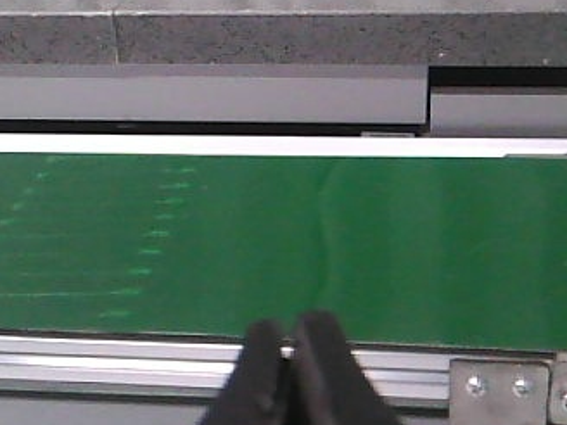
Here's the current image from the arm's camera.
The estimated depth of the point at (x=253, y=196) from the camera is 15.7 inches.
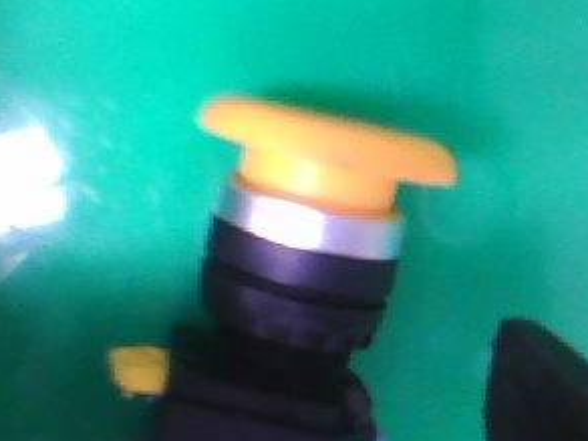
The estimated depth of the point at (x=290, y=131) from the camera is 5.2 inches.
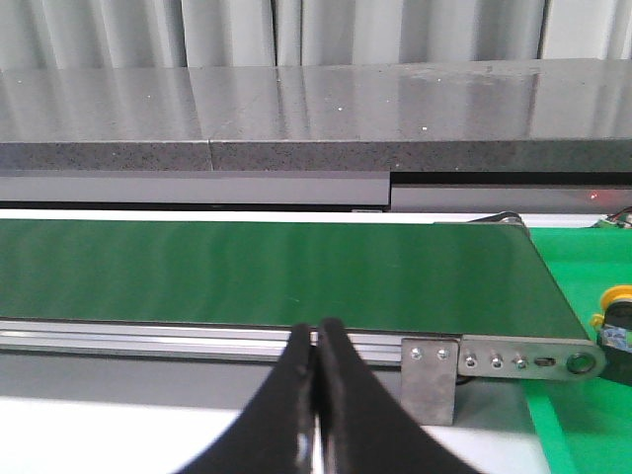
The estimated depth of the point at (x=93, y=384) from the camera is 14.5 inches.
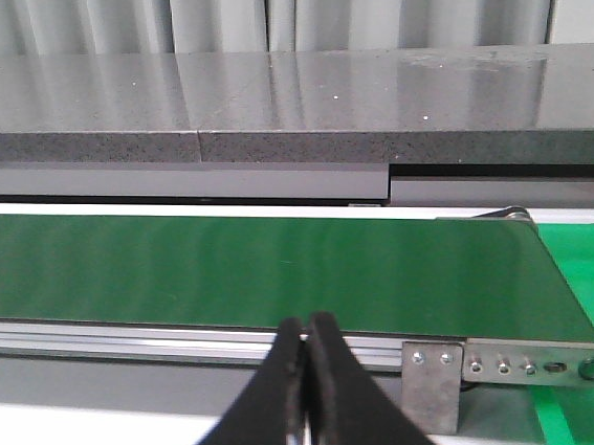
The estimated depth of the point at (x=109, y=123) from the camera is 25.0 inches.
